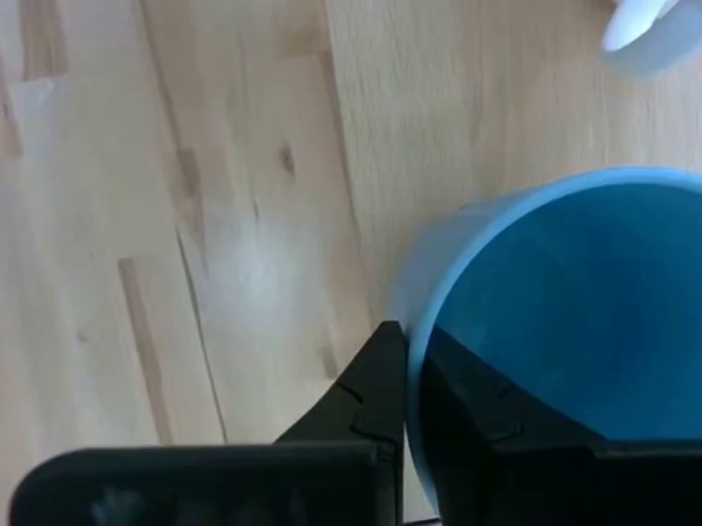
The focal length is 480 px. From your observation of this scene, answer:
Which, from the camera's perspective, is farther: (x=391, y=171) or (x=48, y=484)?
(x=391, y=171)

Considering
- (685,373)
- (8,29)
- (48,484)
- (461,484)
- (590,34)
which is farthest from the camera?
(8,29)

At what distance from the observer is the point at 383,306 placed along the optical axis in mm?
185

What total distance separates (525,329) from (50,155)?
32.4 centimetres

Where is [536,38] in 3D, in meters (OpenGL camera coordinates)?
(0.072, 0.087, -0.180)

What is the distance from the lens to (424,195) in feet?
0.602

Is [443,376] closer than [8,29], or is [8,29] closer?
[443,376]

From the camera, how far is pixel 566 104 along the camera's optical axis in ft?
0.594

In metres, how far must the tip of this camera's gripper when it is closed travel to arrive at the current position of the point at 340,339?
0.228

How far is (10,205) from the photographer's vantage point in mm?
328

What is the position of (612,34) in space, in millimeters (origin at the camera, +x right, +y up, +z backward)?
(85, 74, -148)

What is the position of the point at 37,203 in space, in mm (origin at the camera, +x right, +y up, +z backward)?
(-211, 40, -328)

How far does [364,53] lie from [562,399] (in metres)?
0.143

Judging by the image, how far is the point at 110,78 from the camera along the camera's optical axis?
32.4cm

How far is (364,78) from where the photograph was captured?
18.2 cm

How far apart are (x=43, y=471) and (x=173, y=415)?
329mm

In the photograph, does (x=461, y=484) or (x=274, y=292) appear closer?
(x=461, y=484)

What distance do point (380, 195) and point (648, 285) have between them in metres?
0.096

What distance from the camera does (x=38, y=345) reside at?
0.332 metres

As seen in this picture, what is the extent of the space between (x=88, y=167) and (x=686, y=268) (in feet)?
1.125

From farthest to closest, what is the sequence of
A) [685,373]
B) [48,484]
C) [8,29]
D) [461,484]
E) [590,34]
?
1. [8,29]
2. [590,34]
3. [685,373]
4. [461,484]
5. [48,484]

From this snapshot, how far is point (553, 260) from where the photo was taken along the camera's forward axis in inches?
6.03

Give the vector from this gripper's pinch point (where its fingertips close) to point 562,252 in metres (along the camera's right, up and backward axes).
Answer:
(0.053, 0.021, -0.042)

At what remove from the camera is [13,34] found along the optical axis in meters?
0.323

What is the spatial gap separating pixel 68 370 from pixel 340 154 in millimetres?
238

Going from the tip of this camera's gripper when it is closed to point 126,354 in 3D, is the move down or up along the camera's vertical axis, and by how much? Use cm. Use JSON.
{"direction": "down", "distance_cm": 4.5}

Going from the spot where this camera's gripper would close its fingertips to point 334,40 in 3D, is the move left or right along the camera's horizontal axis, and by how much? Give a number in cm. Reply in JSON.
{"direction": "left", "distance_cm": 2.2}
